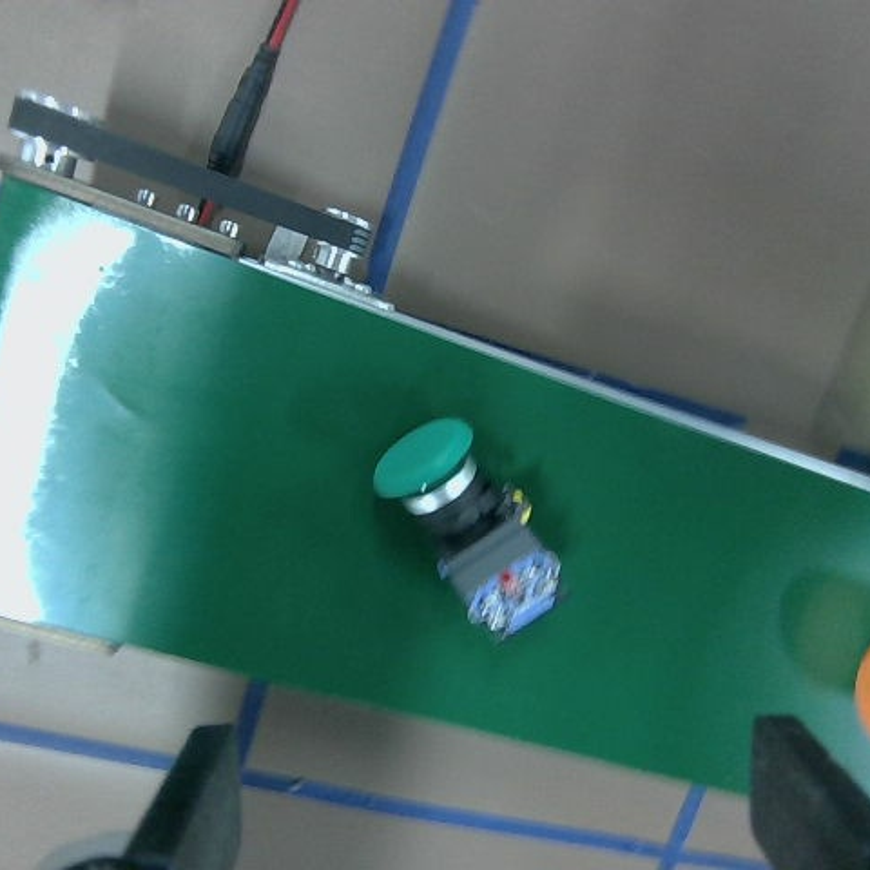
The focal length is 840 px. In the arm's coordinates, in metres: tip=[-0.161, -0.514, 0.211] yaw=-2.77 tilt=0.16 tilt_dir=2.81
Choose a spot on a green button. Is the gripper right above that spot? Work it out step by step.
Green button: pixel (419, 463)
Spot straight below the gripper: (409, 511)
Error right in the picture ≈ 0.004 m
Error up in the picture ≈ 0.018 m
Picture right, in the arm's axes = (cos(yaw), sin(yaw)) = (cos(-2.77), sin(-2.77)) = (-0.932, -0.363)
Picture up, in the arm's axes = (-sin(yaw), cos(yaw)) = (0.363, -0.932)
Move = error right · picture right + error up · picture up = 0.004 · (-0.932, -0.363) + 0.018 · (0.363, -0.932) = (0.003, -0.018) m
New position = tip + move = (-0.161, -0.514) + (0.003, -0.018) = (-0.158, -0.532) m
Distance to move = √(0.003² + (-0.018)²) = 0.018 m
Lined up (within 0.02 m)? 0.018 < 0.02, so yes
